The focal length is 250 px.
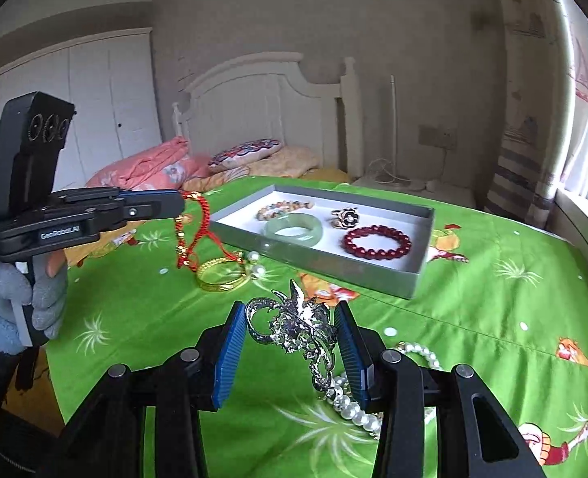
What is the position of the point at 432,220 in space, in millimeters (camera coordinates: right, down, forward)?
(184, -26, 295)

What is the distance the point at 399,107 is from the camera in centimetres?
91.8

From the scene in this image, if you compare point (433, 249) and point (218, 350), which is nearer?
point (218, 350)

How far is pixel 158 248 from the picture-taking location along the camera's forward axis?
353 millimetres

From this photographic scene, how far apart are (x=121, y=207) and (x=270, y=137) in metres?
1.318

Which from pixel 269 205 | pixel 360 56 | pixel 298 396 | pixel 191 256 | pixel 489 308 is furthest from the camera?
pixel 360 56

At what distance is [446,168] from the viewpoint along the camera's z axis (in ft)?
3.002

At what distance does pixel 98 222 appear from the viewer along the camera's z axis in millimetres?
116

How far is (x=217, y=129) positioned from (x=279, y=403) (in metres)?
1.721

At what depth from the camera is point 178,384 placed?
0.060 m

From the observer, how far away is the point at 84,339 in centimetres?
18.9

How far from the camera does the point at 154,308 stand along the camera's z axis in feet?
0.773

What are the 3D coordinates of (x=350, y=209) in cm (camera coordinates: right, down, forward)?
(7.8, -4.0, 33.8)

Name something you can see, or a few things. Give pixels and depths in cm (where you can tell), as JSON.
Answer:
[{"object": "silver brooch", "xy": [297, 324], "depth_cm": 11.4}, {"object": "green cloth", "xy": [491, 304], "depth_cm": 18.8}, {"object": "gold bangle", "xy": [221, 277]}, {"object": "pearl necklace", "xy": [353, 405]}]

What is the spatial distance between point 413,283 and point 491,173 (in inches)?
39.12

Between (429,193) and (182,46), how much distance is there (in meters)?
2.028

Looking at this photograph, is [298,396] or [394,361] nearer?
[394,361]

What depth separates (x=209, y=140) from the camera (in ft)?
5.353
